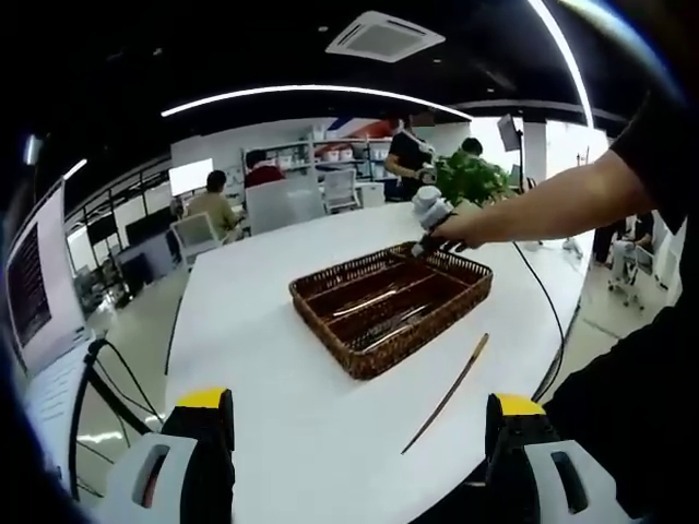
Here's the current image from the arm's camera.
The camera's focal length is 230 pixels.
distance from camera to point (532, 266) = 0.530 metres
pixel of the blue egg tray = No blue egg tray in view
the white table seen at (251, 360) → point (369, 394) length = 0.196 metres
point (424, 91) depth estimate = 3.221 metres
